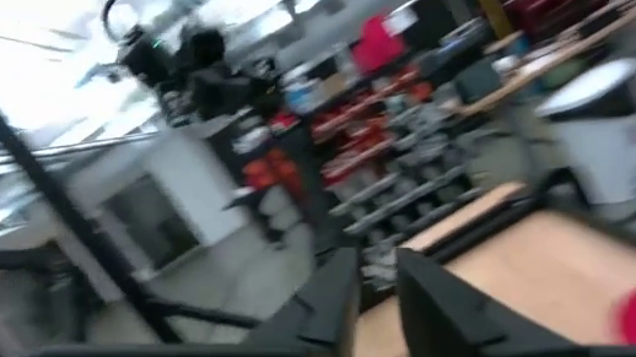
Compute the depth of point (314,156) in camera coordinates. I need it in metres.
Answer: Looking through the camera, point (314,156) is about 0.832 m away.
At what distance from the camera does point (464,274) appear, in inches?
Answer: The camera is separated from point (464,274) by 25.9 in.
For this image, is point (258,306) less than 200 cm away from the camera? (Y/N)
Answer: N
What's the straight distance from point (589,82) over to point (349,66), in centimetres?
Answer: Point (589,82) and point (349,66) sit about 125.4 cm from each other.
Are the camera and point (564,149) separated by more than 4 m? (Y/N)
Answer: N
